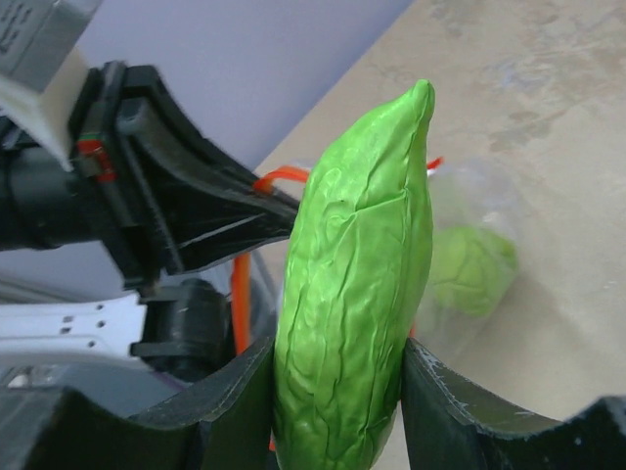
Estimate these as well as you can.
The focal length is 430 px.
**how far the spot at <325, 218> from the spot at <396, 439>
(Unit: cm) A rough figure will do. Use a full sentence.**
The segment joining the spot at <325, 218> and the spot at <396, 439> has a length of 32 cm.

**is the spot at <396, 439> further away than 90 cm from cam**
nope

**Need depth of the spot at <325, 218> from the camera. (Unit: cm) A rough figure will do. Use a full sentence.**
The camera depth at the spot at <325, 218> is 12 cm.

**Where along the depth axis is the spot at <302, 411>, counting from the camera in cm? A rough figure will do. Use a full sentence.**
The z-distance from the camera to the spot at <302, 411> is 12 cm.

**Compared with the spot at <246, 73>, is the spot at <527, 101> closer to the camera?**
yep

